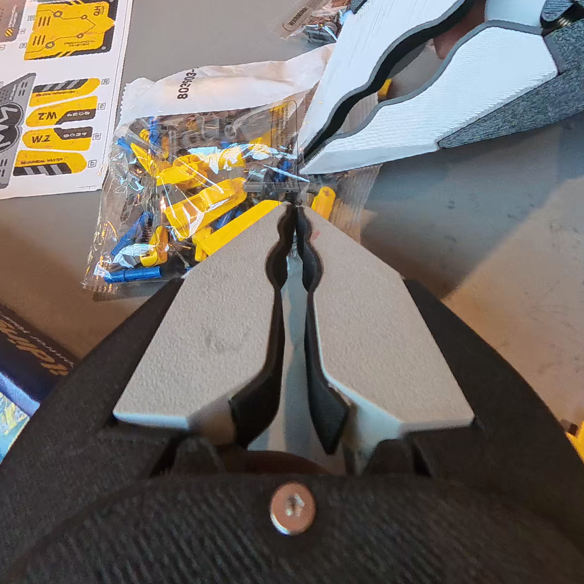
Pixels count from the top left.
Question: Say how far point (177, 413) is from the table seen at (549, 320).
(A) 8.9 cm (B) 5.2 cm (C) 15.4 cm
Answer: C

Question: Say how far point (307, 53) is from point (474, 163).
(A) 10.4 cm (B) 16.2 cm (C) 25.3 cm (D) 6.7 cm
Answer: A

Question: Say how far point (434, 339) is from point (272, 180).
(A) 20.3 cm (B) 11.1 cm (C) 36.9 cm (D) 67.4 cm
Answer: B

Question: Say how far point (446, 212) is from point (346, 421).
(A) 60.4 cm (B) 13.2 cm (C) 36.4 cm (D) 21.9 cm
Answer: B

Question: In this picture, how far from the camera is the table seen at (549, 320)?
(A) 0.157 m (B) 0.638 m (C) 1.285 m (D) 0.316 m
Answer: A

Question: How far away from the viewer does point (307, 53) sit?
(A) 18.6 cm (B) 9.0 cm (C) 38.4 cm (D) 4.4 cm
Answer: A

